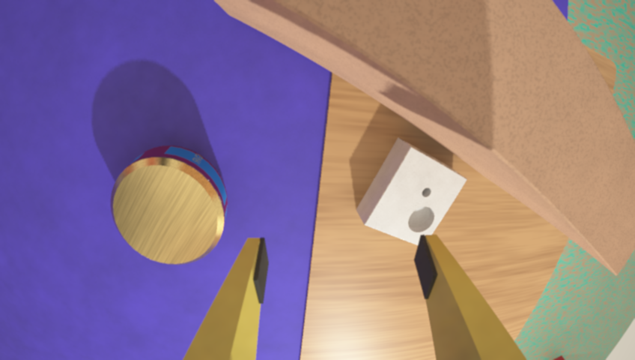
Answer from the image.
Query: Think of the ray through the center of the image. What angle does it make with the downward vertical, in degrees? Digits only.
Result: 24
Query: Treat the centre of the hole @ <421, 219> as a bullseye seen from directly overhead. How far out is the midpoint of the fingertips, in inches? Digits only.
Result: 3.7
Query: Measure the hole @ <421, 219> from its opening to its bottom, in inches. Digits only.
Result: 0.3
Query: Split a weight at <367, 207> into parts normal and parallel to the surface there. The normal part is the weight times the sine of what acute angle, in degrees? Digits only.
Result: 0
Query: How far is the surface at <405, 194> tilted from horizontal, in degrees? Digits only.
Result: 0
